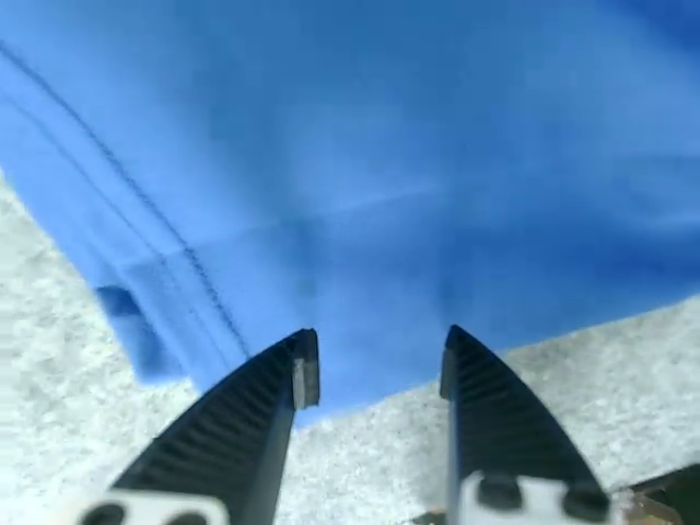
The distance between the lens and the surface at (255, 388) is 10.6 centimetres.
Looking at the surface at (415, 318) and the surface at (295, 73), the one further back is the surface at (415, 318).
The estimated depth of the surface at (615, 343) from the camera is 17.6 centimetres.
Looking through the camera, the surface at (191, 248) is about 14.5 centimetres away.
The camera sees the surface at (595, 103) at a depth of 13.5 centimetres.
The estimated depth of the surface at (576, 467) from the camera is 8.1 centimetres.
